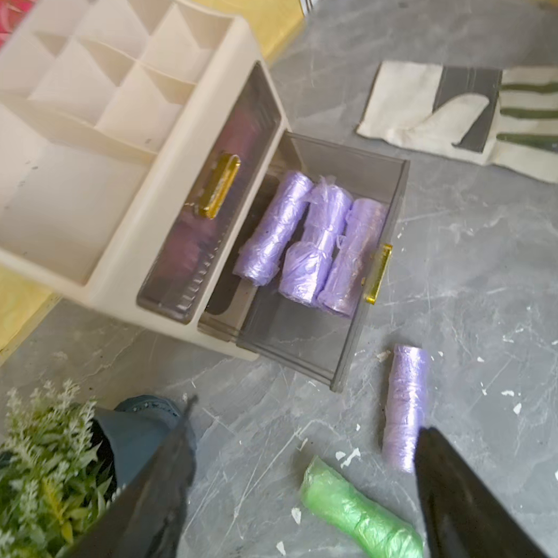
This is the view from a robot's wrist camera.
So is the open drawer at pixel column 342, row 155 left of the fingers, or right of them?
right
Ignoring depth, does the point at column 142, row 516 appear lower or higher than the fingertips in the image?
lower
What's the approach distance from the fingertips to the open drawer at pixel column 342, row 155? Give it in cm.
25.7 centimeters
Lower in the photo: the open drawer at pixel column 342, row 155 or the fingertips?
the fingertips
